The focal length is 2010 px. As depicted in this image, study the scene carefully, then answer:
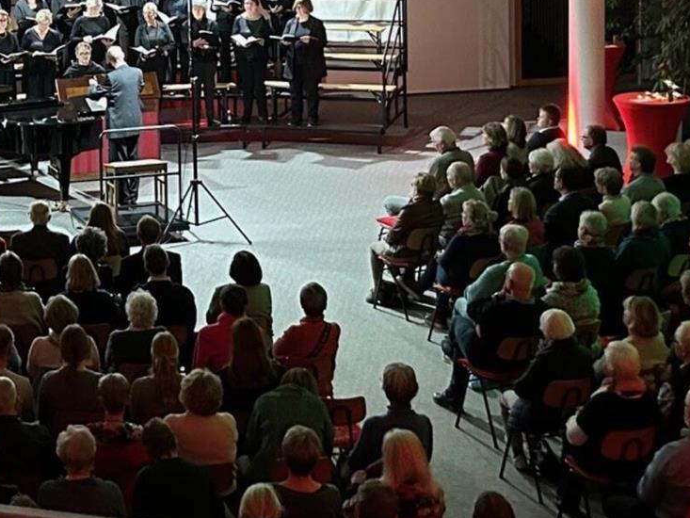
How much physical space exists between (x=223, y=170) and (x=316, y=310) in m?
9.52

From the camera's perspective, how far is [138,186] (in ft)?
53.0

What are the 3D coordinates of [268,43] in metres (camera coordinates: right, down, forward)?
(-0.76, -2.15, 20.09)

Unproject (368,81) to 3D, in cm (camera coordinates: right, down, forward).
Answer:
(26, -193, 2192)

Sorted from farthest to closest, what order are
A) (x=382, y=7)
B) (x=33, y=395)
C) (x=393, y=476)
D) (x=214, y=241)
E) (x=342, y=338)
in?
1. (x=382, y=7)
2. (x=214, y=241)
3. (x=342, y=338)
4. (x=33, y=395)
5. (x=393, y=476)

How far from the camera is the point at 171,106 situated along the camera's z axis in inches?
787

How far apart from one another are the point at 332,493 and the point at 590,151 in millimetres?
6734

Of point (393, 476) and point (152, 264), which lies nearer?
point (393, 476)

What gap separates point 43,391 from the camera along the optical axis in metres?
8.01

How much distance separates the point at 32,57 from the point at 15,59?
6.5 inches

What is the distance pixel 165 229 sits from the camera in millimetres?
15241

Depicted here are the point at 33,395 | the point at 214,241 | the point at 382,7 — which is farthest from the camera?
the point at 382,7

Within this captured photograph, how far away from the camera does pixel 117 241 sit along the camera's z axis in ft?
37.0

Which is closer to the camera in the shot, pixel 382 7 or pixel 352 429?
pixel 352 429

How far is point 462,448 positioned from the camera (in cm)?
1068

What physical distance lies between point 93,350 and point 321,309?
1.67 m

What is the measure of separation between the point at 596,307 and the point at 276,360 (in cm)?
182

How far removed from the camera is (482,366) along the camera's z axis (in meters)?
10.0

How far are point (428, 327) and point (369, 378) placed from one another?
1.27m

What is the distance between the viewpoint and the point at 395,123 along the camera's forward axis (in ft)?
72.1

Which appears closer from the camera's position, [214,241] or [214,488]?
[214,488]

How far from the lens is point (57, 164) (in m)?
17.6

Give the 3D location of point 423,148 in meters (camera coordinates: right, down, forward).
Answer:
(0.78, -1.11, 20.29)
